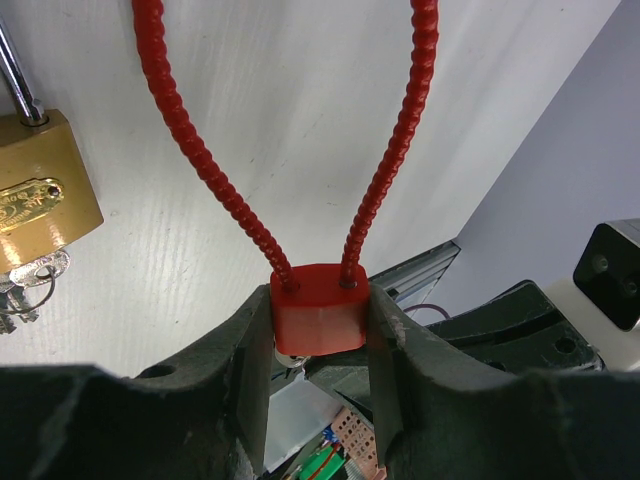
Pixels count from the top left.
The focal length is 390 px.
**Question:** Which is nearer in depth, pixel (99, 220) or pixel (504, 119)?
**Answer:** Pixel (99, 220) is nearer.

**Question:** Which one's nearer, pixel (440, 73) or pixel (439, 115)?
**Answer:** It's pixel (440, 73).

**Question:** Find the distance between pixel (491, 260) and the camera.
**Answer:** It's roughly 66.2cm from the lens.

**Question:** I'd like to know which is nearer the camera: pixel (287, 247) or pixel (534, 30).
**Answer:** Pixel (287, 247) is closest.

